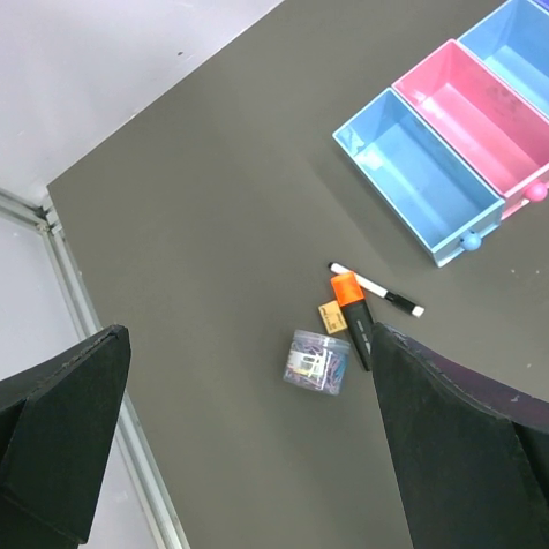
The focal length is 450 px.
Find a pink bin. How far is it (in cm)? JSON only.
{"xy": [511, 144], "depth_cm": 47.2}
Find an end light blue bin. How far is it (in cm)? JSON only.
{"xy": [427, 183], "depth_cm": 49.4}
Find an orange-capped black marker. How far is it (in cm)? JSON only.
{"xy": [350, 294], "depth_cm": 47.8}
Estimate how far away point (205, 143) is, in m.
0.616
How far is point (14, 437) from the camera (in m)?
0.080
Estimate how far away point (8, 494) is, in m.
0.078
